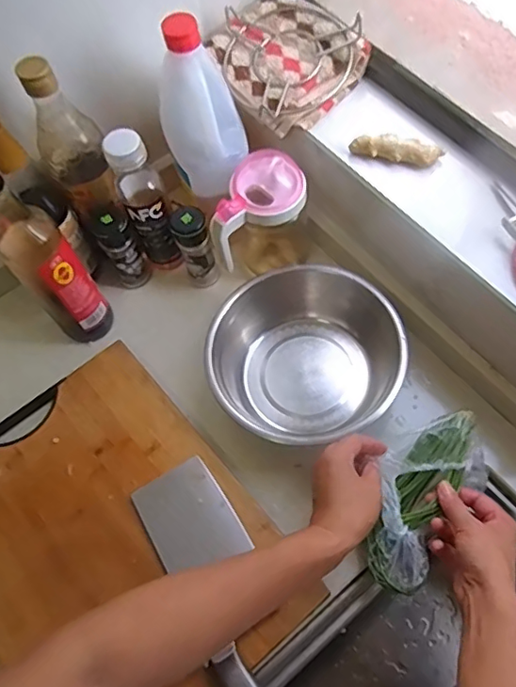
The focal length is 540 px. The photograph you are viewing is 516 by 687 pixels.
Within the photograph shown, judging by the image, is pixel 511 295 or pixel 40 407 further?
pixel 40 407

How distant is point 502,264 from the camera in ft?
1.724

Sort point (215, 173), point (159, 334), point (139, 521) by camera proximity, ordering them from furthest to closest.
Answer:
point (159, 334) > point (215, 173) > point (139, 521)

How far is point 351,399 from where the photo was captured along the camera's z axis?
62.6cm

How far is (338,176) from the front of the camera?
678 millimetres

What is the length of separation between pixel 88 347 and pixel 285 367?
246mm

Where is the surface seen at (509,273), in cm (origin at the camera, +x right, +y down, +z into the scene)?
(24.9, -6.9, 52.0)

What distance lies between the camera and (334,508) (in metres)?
0.460

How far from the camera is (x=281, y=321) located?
676 mm

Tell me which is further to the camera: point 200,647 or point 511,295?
point 511,295

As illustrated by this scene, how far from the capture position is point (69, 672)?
1.113ft

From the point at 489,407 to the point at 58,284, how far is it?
0.517 m

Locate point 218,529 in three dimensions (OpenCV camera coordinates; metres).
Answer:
(-0.040, 0.194, 0.556)

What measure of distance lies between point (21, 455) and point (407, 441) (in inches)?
16.75

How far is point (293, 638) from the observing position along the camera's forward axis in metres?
0.529

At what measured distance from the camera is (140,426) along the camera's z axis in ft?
2.034

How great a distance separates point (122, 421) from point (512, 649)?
1.470ft

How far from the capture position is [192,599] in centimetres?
39.8

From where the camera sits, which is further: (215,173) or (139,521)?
(215,173)

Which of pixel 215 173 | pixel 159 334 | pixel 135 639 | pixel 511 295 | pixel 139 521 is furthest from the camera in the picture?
pixel 159 334

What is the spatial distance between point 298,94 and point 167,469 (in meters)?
0.442

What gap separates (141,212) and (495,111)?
0.429 m

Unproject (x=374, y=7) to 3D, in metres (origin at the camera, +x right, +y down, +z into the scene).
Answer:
(0.155, -0.438, 0.736)
